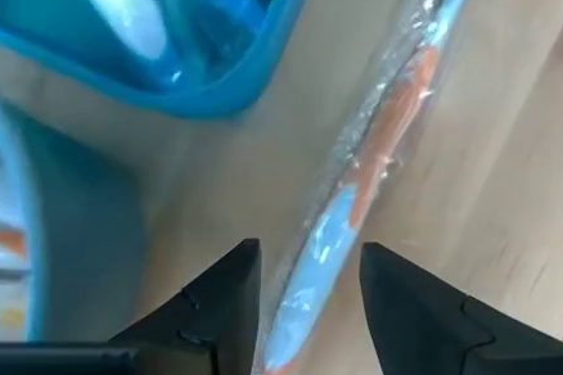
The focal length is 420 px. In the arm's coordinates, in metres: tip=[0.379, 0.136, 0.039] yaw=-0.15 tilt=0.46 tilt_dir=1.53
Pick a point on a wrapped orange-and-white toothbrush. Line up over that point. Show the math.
Wrapped orange-and-white toothbrush: at (378, 150)
Going straight down, the gripper lands at: (311, 263)
Offset right in the picture ≈ 0.021 m
Offset up in the picture ≈ 0.035 m
Picture right, in the arm's axes = (cos(yaw), sin(yaw)) = (cos(-0.15), sin(-0.15)) = (0.989, -0.149)
Picture up, in the arm's axes = (-sin(yaw), cos(yaw)) = (0.149, 0.989)
Move = offset right * picture right + offset up * picture up = 0.021 * (0.989, -0.149) + 0.035 * (0.149, 0.989) = (0.026, 0.031) m
Goal = tip + move = (0.379, 0.136) + (0.026, 0.031) = (0.405, 0.167) m
Distance to move = sqrt(0.026^2 + 0.031^2) = 0.040 m
Lined up to begin with (within 0.02 m)? 0.040 >= 0.02, so no
